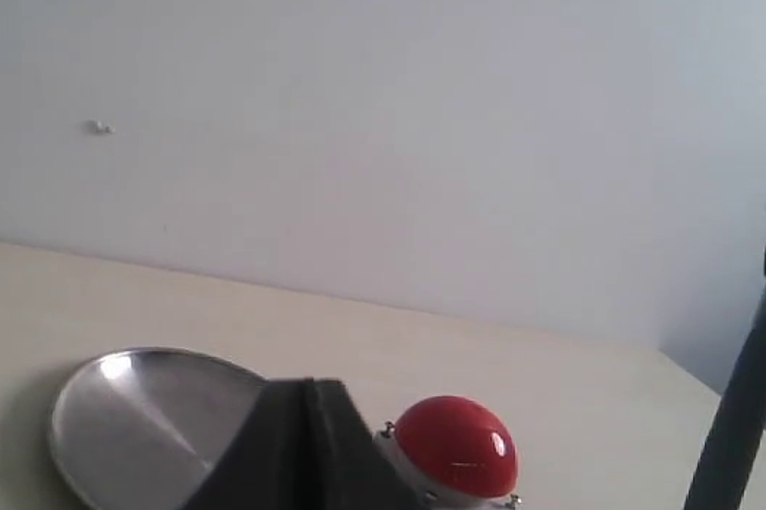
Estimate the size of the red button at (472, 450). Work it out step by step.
True size ≈ 8.6 cm
Edge pixels: (403, 415), (516, 472)
Apparent size = √((516 − 403)² + (472 − 415)²) = 127 px
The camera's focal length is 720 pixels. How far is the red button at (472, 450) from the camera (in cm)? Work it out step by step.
Depth = focal length × true size / apparent size = 720 × 8.6 / 127 = 48.8 cm
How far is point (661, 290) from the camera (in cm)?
100.4
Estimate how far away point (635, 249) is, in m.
0.944
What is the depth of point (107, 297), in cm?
61.9
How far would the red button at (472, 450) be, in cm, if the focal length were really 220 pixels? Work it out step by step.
Depth = focal length × true size / apparent size = 220 × 8.6 / 127 = 14.9 cm
